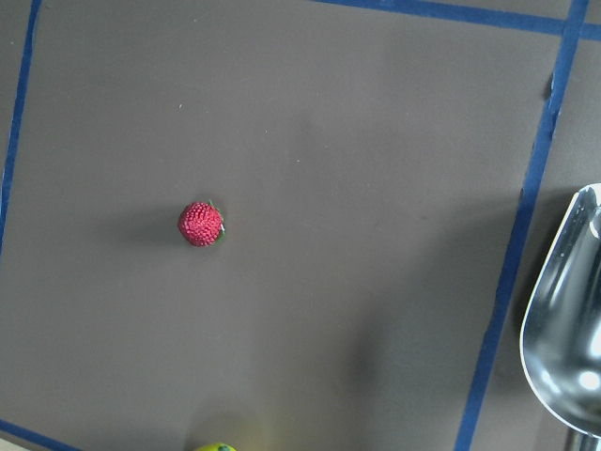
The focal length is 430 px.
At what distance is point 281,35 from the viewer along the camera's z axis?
0.31 m

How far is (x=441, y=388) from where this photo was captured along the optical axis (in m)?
0.30

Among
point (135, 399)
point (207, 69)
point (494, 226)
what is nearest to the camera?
point (494, 226)

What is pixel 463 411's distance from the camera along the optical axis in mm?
300

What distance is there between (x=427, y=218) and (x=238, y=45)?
18.4 centimetres

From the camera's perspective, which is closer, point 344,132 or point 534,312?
point 534,312

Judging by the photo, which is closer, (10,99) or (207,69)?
(207,69)

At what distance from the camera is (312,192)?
0.31m

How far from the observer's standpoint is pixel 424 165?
295mm

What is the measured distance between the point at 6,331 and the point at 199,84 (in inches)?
10.66

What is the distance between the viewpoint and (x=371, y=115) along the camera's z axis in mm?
301

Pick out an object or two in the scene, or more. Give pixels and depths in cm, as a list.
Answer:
- metal scoop (563, 320): 26.1 cm

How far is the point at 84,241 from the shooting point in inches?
13.88

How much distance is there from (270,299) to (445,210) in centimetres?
14.0

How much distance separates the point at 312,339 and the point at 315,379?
2.9cm

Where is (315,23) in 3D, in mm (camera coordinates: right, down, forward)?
(10, -141, 305)

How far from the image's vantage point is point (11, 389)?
0.38 m

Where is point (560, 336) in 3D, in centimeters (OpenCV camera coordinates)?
(15.6, 6.8, 26.2)
